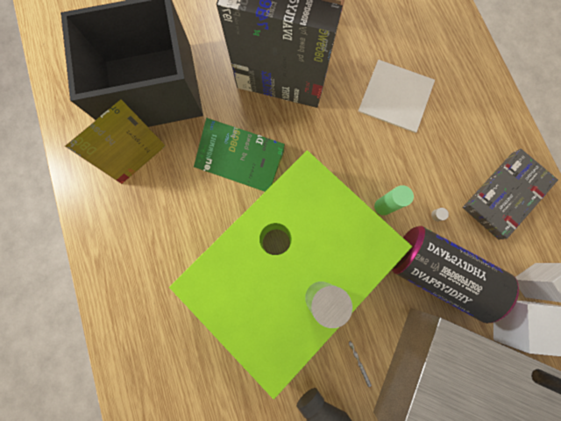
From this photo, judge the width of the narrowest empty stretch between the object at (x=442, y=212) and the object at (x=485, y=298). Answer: approx. 0.031 m
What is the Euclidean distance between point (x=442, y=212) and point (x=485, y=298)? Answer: approx. 0.115 m
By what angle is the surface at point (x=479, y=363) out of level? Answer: approx. 0°
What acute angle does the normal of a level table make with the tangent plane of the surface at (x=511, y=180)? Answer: approx. 90°
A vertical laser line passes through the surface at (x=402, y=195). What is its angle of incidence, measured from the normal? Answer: approx. 0°
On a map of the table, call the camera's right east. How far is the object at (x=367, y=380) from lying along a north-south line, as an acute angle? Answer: approx. 23°
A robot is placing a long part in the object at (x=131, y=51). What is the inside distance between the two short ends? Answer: approx. 0.116 m
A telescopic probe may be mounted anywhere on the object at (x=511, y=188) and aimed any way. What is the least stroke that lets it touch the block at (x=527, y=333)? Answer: approx. 0.076 m
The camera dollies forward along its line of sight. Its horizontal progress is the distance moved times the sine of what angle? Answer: approx. 10°
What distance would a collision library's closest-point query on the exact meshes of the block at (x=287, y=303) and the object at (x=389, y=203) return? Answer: approx. 0.024 m
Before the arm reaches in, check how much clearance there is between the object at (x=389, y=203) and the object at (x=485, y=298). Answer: approx. 0.029 m
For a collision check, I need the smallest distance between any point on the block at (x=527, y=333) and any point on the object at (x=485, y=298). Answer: approx. 0.015 m
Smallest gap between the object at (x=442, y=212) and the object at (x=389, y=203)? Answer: approx. 0.053 m
